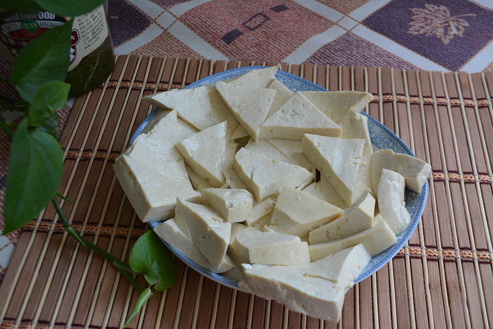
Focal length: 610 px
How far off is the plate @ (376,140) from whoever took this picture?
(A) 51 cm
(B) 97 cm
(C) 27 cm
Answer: (A)
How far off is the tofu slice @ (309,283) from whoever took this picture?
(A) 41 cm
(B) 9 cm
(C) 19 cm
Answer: (A)
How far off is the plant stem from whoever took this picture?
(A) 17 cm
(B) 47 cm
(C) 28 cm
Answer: (B)
